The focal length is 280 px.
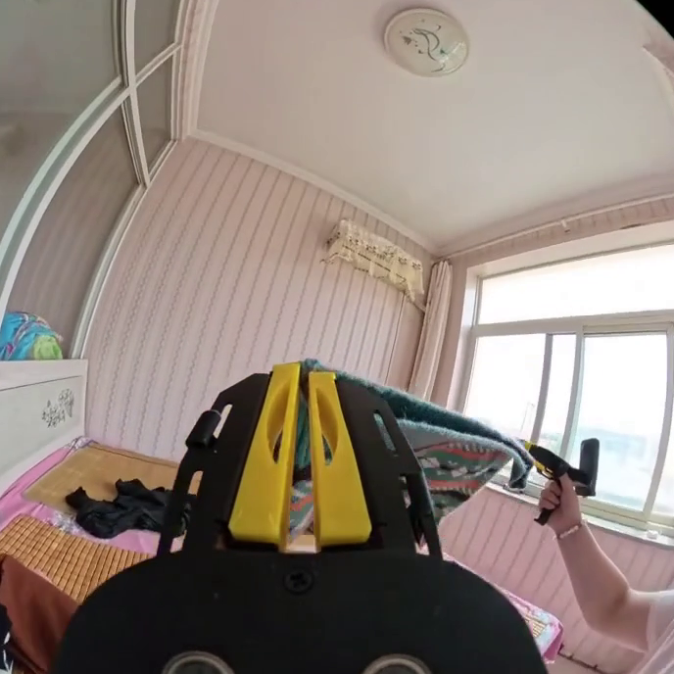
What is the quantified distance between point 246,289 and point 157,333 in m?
0.879

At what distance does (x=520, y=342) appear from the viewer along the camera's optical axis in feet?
8.443

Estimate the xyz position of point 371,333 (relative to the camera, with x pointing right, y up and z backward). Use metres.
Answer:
(0.381, 0.038, -3.011)

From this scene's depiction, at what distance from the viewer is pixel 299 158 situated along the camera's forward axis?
2.509 metres

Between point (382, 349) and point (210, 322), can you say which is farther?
point (382, 349)

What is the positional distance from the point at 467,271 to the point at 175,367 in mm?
3349

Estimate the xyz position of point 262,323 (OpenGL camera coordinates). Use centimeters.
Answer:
(-67.8, 12.5, -244.9)

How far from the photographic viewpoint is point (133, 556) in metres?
0.722

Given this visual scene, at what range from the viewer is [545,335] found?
2349 mm

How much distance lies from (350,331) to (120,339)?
2.180m

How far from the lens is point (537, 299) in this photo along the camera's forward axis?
102.18 inches

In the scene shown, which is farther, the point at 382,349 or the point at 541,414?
the point at 382,349

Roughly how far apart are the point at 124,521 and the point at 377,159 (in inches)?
130.13

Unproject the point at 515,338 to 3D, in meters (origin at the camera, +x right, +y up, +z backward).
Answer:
(1.921, 0.020, -2.642)

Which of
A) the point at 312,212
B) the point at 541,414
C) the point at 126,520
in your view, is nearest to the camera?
the point at 126,520

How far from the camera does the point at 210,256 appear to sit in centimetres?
225.6

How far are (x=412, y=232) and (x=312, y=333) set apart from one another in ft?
6.514

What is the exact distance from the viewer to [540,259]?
255.1cm

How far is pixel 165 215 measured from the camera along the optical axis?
206.9 cm

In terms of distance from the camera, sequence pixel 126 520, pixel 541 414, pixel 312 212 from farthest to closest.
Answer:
pixel 312 212 → pixel 541 414 → pixel 126 520

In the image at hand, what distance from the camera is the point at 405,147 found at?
2142 mm

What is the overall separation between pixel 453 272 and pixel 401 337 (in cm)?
113.2

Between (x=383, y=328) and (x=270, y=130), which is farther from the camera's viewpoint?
(x=383, y=328)
